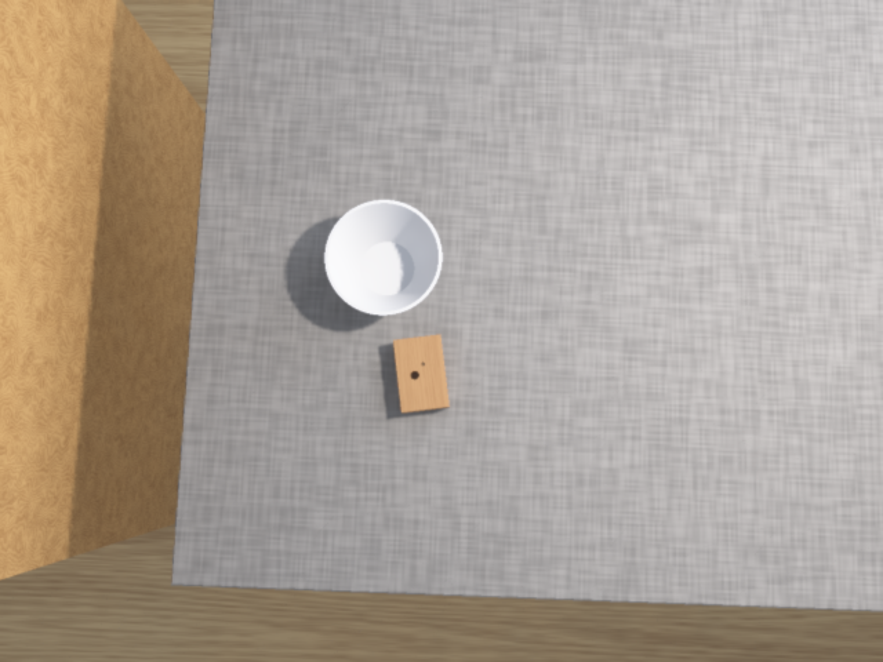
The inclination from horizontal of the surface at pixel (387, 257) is 0 deg.
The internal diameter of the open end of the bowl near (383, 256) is 0.127 meters.
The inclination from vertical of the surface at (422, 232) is 25 deg.
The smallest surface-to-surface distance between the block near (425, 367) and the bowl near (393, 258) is 0.040 meters.
